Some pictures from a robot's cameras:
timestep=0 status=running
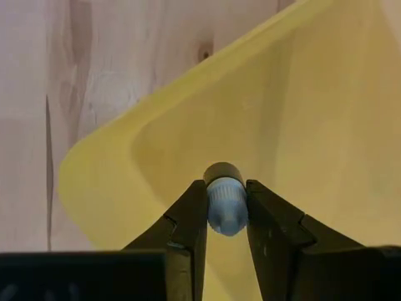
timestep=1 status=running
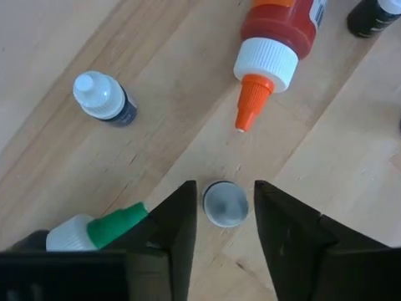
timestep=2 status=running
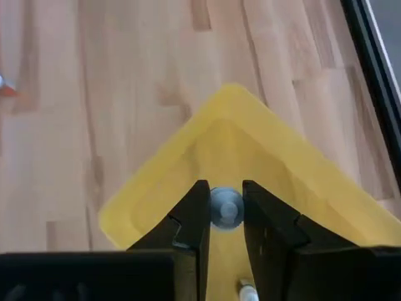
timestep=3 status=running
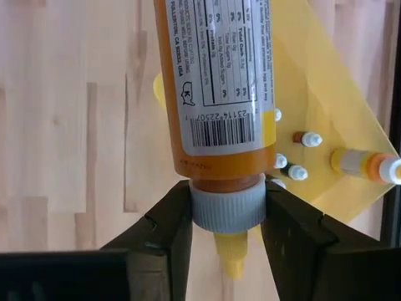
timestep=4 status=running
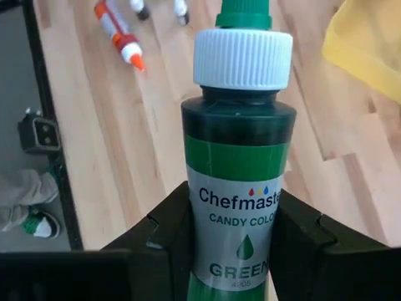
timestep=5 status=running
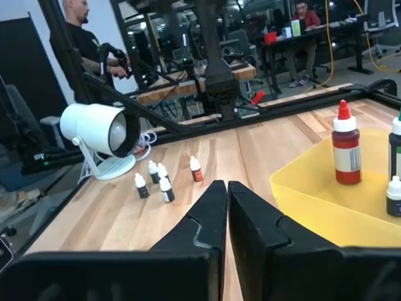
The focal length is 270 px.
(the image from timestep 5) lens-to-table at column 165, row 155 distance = 687 mm
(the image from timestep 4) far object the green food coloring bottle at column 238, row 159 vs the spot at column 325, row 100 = the spot at column 325, row 100
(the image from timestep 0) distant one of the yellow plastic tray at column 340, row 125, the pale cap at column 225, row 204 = the yellow plastic tray
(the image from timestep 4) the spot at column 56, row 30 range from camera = 440 mm
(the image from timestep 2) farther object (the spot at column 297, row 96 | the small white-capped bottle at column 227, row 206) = the spot at column 297, row 96
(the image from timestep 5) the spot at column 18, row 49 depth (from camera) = 2579 mm
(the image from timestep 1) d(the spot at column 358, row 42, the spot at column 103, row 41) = 140 mm
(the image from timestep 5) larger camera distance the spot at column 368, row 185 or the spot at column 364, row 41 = the spot at column 364, row 41
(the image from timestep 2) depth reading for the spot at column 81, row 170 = 309 mm
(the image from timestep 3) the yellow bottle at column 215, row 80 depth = 72 mm
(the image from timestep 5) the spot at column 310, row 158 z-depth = 374 mm
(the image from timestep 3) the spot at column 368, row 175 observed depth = 299 mm
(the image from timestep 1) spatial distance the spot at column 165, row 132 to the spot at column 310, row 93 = 81 mm
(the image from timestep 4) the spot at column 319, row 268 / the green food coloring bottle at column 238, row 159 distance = 31 mm
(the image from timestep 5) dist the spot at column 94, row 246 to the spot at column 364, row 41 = 5491 mm
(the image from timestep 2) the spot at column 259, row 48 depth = 349 mm
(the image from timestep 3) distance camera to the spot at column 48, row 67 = 310 mm
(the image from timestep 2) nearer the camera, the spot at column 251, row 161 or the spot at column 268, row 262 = the spot at column 268, row 262
